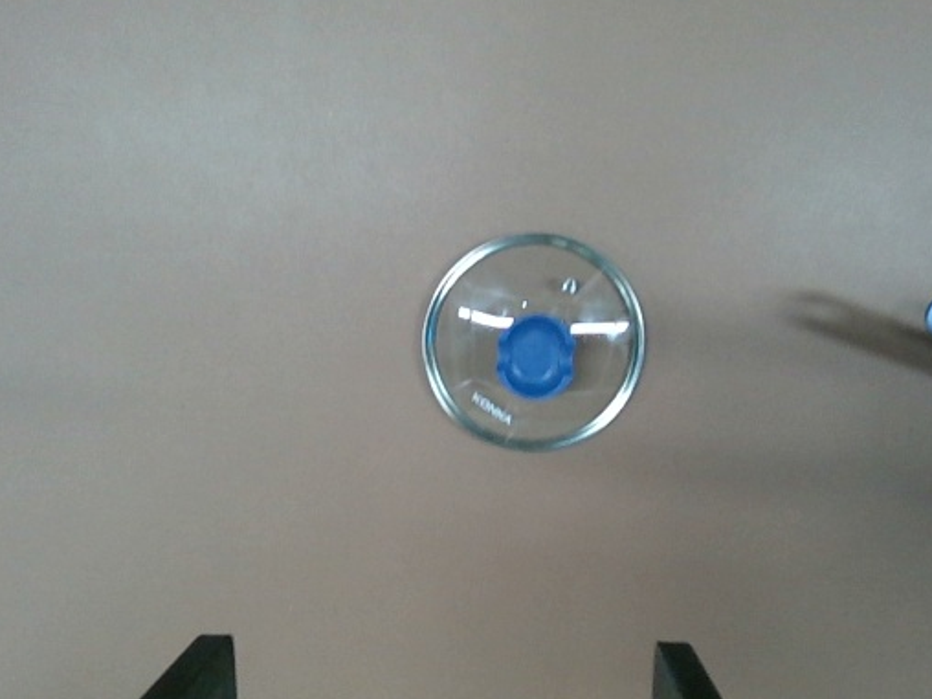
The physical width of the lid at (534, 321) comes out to 17.4cm.
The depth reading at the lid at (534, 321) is 50.9cm.
